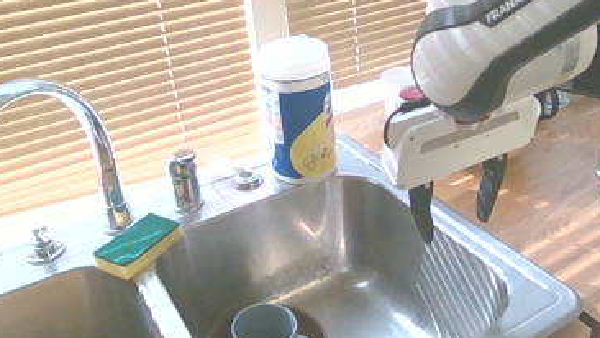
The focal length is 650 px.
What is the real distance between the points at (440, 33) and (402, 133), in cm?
16.5
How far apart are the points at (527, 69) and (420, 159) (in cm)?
19.1
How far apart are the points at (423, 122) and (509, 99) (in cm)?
14.2
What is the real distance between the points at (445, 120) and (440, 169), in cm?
6.0
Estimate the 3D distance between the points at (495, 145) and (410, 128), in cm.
13.1
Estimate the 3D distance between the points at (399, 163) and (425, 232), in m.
0.124
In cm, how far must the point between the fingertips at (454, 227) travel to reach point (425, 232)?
5.2
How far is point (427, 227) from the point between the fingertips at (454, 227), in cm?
5.9
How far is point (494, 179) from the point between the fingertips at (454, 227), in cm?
7.6
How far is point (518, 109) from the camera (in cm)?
74.2
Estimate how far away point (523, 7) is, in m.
0.473
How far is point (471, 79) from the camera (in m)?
0.521
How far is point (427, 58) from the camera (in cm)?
54.7
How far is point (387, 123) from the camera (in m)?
0.673
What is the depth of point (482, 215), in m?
0.802
